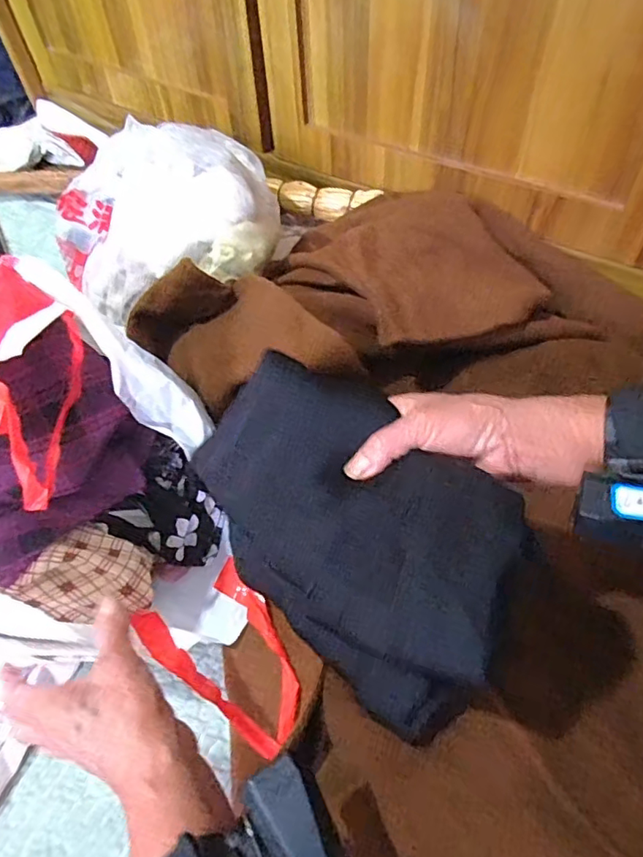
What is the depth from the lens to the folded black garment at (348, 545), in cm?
35.6
